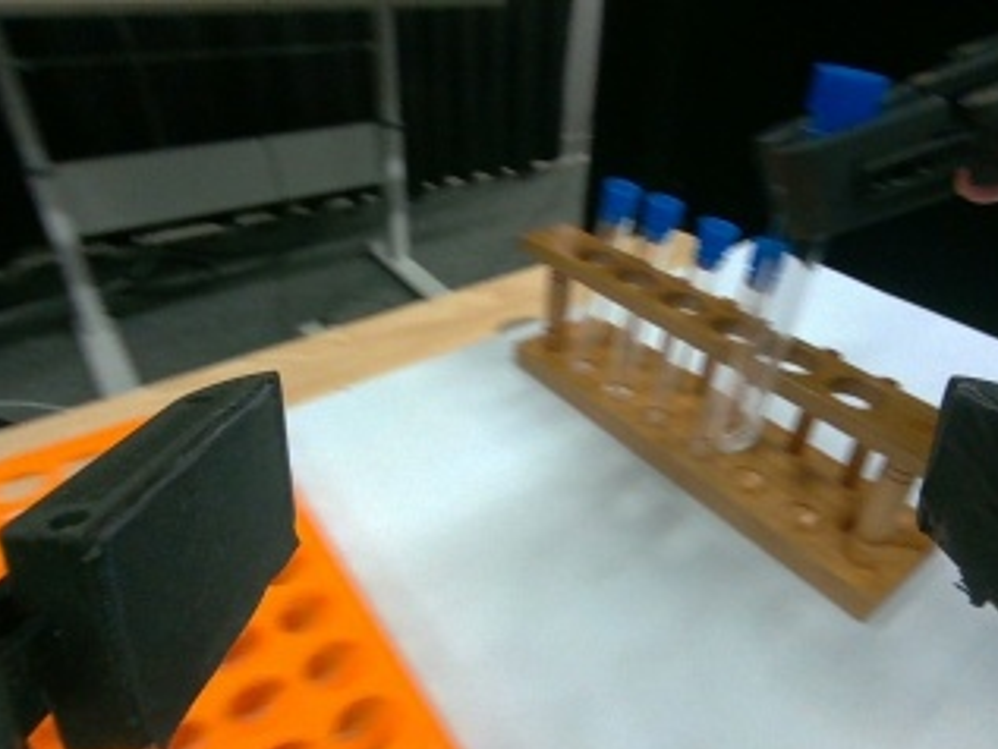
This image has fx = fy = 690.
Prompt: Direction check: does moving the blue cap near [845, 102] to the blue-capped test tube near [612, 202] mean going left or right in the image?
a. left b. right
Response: a.

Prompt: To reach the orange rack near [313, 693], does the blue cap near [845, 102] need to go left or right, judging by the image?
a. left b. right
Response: a.

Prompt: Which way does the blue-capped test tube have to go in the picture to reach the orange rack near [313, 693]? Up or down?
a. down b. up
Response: a.

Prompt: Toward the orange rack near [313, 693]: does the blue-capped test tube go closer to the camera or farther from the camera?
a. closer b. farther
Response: a.

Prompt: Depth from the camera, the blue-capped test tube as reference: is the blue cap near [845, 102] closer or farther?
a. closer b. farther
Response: a.

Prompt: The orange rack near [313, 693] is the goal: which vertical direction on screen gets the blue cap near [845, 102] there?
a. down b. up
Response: a.

